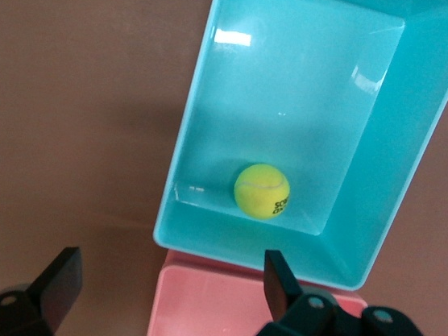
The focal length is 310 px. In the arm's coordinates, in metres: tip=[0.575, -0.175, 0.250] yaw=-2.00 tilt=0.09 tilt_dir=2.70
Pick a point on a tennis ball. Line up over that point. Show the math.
Tennis ball: at (262, 191)
Where the gripper would land: (186, 150)
Offset right in the image ≈ 0.088 m
Offset up in the image ≈ -0.037 m
Image right, in the arm's axes = (cos(yaw), sin(yaw)) = (cos(-2.00), sin(-2.00)) = (-0.416, -0.909)
Image up, in the arm's axes = (-sin(yaw), cos(yaw)) = (0.909, -0.416)
Move = offset right × image right + offset up × image up = 0.088 × (-0.416, -0.909) + (-0.037) × (0.909, -0.416) = (-0.070, -0.065) m
New position = tip + move = (0.575, -0.175) + (-0.070, -0.065) = (0.505, -0.240) m
Distance to move = √((-0.070)² + (-0.065)²) = 0.096 m
Lined up before moving (within 0.02 m)? 0.096 ≥ 0.02, so no
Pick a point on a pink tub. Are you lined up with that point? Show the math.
Pink tub: at (234, 304)
Where the gripper would land: (186, 150)
Offset right in the image ≈ 0.068 m
Offset up in the image ≈ -0.238 m
Image right, in the arm's axes = (cos(yaw), sin(yaw)) = (cos(-2.00), sin(-2.00)) = (-0.416, -0.909)
Image up, in the arm's axes = (-sin(yaw), cos(yaw)) = (0.909, -0.416)
Move = offset right × image right + offset up × image up = 0.068 × (-0.416, -0.909) + (-0.238) × (0.909, -0.416) = (-0.245, 0.037) m
New position = tip + move = (0.575, -0.175) + (-0.245, 0.037) = (0.330, -0.138) m
Distance to move = √((-0.245)² + 0.037²) = 0.248 m
Lined up (within 0.02 m)? 0.248 ≥ 0.02, so no
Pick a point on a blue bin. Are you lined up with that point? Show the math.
Blue bin: at (303, 78)
Where the gripper would land: (186, 150)
Offset right in the image ≈ 0.148 m
Offset up in the image ≈ 0.092 m
Image right, in the arm's axes = (cos(yaw), sin(yaw)) = (cos(-2.00), sin(-2.00)) = (-0.416, -0.909)
Image up, in the arm's axes = (-sin(yaw), cos(yaw)) = (0.909, -0.416)
Move = offset right × image right + offset up × image up = 0.148 × (-0.416, -0.909) + 0.092 × (0.909, -0.416) = (0.022, -0.173) m
New position = tip + move = (0.575, -0.175) + (0.022, -0.173) = (0.597, -0.348) m
Distance to move = √(0.022² + (-0.173)²) = 0.174 m
Lined up (within 0.02 m)? 0.174 ≥ 0.02, so no
